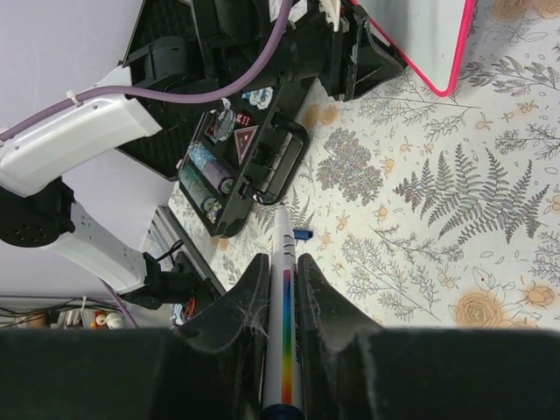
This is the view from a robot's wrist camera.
Which one is farther, camera-wise: pixel (479, 130) or pixel (146, 25)? Reply in plain English. Farther: pixel (146, 25)
Depth reading at pixel (135, 109)? Reply in plain English. I'd estimate 14.5 in.
Going by depth from the camera, is pixel (542, 27) the nearer one relative to pixel (74, 272)? (yes/no) yes
